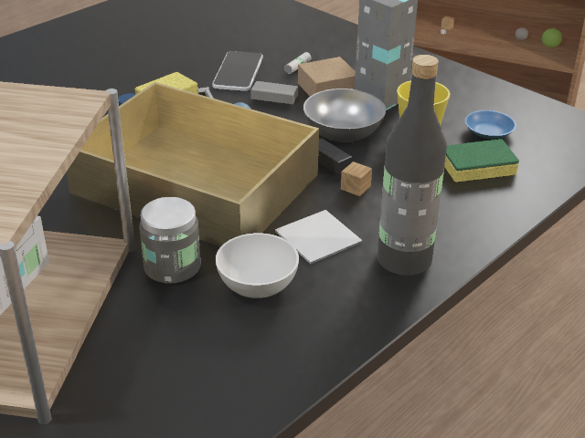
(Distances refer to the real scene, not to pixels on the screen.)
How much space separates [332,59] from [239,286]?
0.657m

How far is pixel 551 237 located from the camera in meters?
2.528

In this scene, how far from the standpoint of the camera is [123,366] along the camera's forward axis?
1.086m

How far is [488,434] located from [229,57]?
971 mm

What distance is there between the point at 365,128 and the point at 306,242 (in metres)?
0.270

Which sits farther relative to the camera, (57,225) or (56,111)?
(57,225)

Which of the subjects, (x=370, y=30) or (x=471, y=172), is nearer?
(x=471, y=172)

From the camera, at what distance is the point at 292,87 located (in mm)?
1620

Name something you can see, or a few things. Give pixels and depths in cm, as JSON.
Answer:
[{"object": "block", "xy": [333, 157], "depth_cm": 142.2}]

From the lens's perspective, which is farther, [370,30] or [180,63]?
[180,63]

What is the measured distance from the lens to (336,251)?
4.148 ft

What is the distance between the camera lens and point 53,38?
181.8 cm

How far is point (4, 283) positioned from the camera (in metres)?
1.125

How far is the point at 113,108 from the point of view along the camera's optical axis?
3.710 feet

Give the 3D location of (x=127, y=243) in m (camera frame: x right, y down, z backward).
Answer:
(-0.228, 0.033, -1.255)

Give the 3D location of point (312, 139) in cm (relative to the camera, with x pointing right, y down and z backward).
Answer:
(3.0, -12.0, -136.5)

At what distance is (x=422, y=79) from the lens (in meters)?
1.082

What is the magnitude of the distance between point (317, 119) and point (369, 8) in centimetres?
20.2
